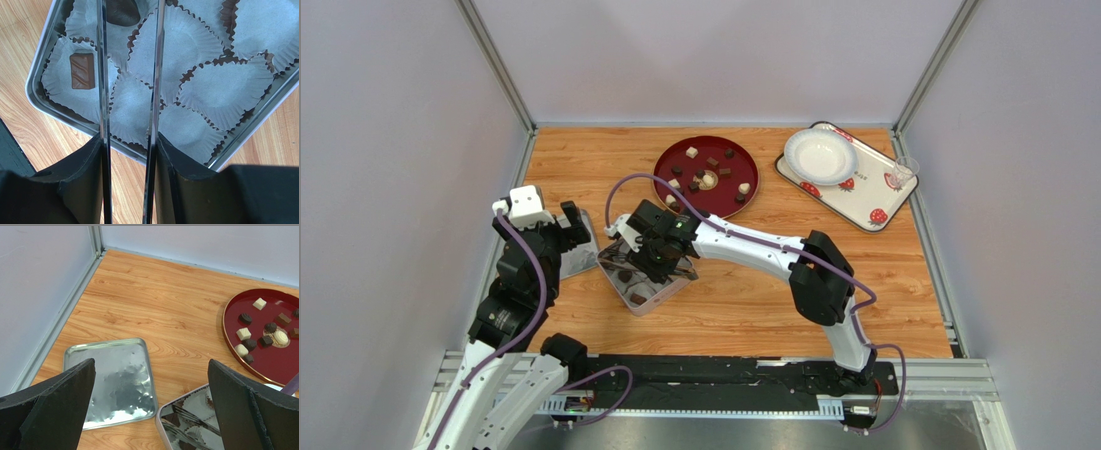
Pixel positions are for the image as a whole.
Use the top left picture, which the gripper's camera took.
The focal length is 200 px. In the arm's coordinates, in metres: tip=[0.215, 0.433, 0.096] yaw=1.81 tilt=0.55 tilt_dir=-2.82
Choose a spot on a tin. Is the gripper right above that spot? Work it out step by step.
Tin: pixel (37, 88)
Spot straight below the gripper: (130, 114)
Error right in the picture ≈ -0.084 m
Error up in the picture ≈ 0.026 m
Picture right, in the arm's axes = (cos(yaw), sin(yaw)) = (cos(1.81), sin(1.81)) = (-0.237, 0.972)
Picture up, in the arm's axes = (-sin(yaw), cos(yaw)) = (-0.972, -0.237)
Move = error right * picture right + error up * picture up = -0.084 * (-0.237, 0.972) + 0.026 * (-0.972, -0.237) = (-0.005, -0.088) m
Target = tip + move = (0.215, 0.433) + (-0.005, -0.088) = (0.210, 0.345) m
Length of the move = sqrt((-0.005)^2 + (-0.088)^2) = 0.088 m
Lined up (within 0.02 m)? 0.088 >= 0.02, so no
